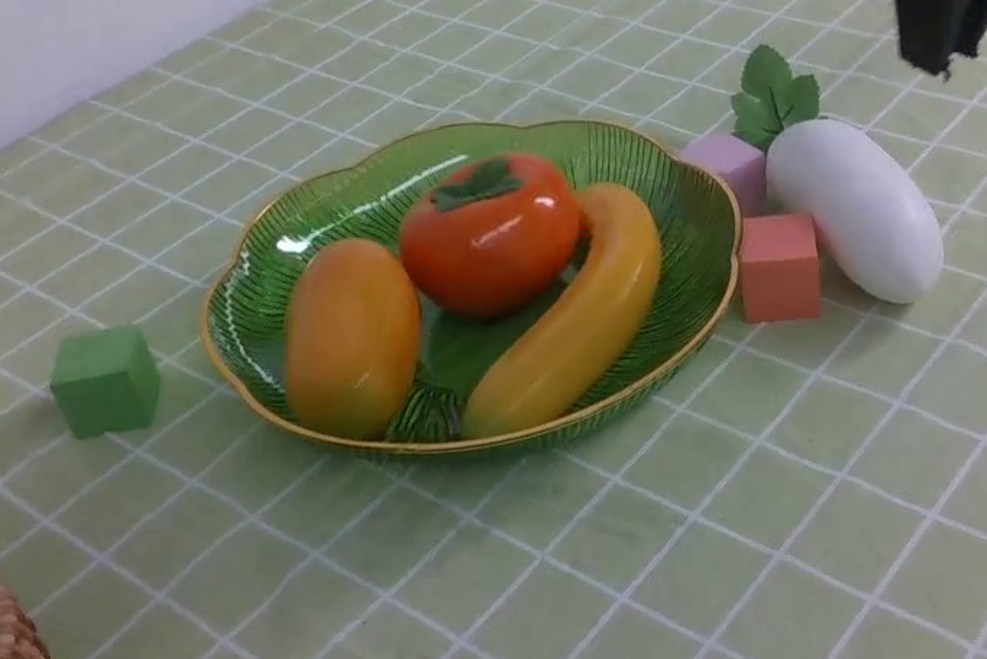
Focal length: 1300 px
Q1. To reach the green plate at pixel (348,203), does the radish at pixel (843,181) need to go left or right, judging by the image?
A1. left

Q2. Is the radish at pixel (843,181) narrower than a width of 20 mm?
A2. No.

